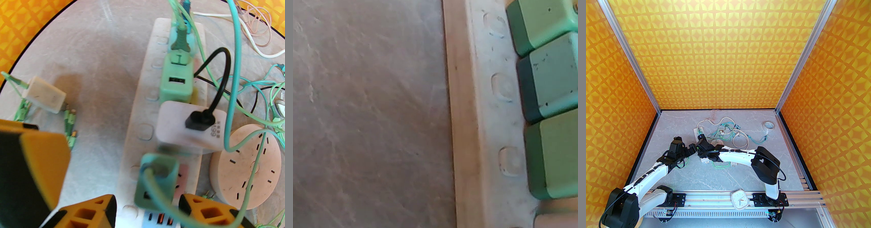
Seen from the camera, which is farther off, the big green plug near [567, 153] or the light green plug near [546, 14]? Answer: light green plug
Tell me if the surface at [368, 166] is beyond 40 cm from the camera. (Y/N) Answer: N.
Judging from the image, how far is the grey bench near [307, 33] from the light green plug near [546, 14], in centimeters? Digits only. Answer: 13.6
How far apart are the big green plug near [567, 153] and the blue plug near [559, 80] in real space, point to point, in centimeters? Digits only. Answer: 4.0
